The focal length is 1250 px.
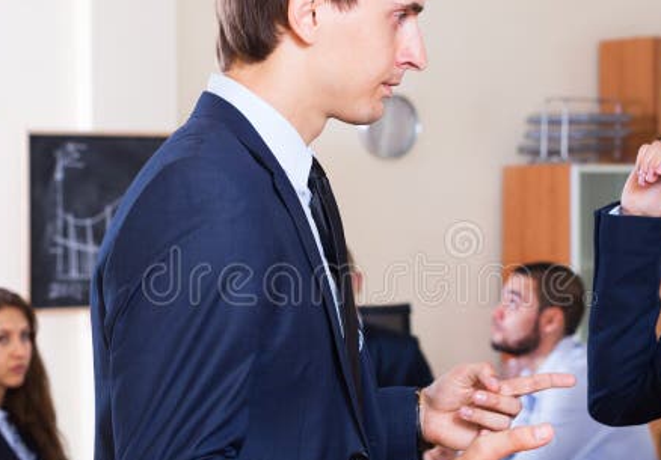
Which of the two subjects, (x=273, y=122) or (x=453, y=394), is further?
(x=453, y=394)

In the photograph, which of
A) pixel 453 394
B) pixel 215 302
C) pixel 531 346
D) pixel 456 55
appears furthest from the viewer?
pixel 456 55

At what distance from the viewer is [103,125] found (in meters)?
5.43

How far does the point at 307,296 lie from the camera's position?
1.26 m

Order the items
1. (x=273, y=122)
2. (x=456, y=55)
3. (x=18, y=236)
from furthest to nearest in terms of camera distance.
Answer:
1. (x=456, y=55)
2. (x=18, y=236)
3. (x=273, y=122)

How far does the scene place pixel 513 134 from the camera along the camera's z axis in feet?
21.5

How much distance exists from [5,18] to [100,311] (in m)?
4.38

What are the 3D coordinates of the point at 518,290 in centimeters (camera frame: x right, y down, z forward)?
(62, 20, 412)

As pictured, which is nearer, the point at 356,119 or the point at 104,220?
the point at 356,119

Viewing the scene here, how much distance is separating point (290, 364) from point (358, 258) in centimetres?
490

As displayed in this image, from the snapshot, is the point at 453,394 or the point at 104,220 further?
the point at 104,220

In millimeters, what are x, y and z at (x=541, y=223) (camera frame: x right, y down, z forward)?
(1052, -30, 6231)

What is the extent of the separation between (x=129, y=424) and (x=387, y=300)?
517 cm

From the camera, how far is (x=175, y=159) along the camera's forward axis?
121 centimetres

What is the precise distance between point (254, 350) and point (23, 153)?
4437 millimetres

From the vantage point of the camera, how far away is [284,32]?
53.1 inches

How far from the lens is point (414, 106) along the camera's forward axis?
20.6 feet

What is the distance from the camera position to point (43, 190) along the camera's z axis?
214 inches

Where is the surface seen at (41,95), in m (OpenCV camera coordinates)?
(-1.24, -0.58, 5.45)

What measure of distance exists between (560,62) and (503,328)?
2938 mm

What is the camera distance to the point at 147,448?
1.15 m

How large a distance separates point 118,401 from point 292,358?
177 mm

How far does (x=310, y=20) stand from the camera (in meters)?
1.33
